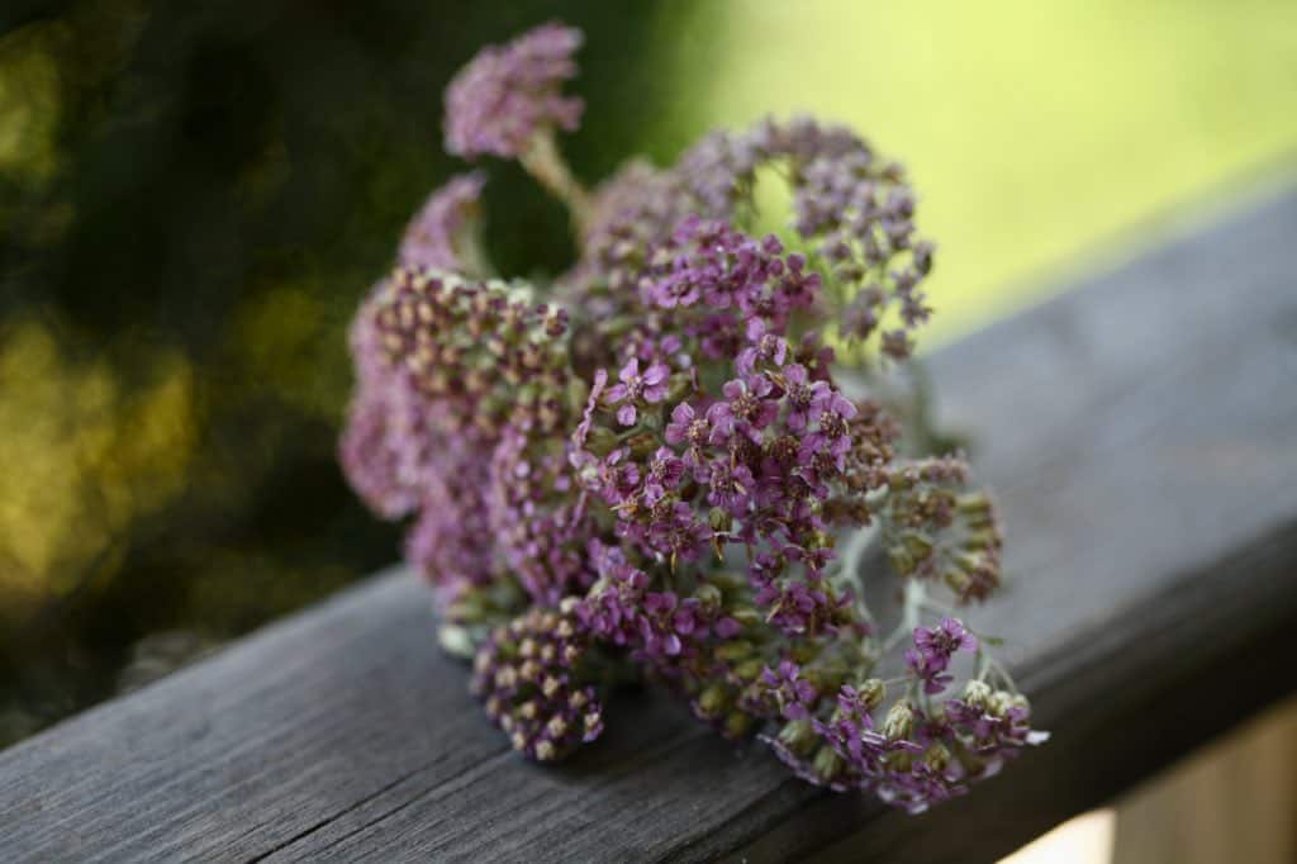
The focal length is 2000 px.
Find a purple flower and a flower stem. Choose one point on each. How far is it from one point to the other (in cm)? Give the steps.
Purple flower: at (514, 94), depth: about 32.4 cm
Flower stem: at (556, 176), depth: about 33.7 cm
Difference in the image plane: about 1.3 cm
Depth difference = 33.7 - 32.4 = 1.3 cm
Straight-line distance = sqrt(difference in the image plane^2 + depth difference^2) = sqrt(1.3^2 + 1.3^2) = 1.8 cm
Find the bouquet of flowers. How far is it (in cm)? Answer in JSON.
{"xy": [685, 451], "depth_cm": 27.5}
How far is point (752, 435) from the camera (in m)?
0.27
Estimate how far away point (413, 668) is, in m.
0.32
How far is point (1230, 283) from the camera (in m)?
0.44
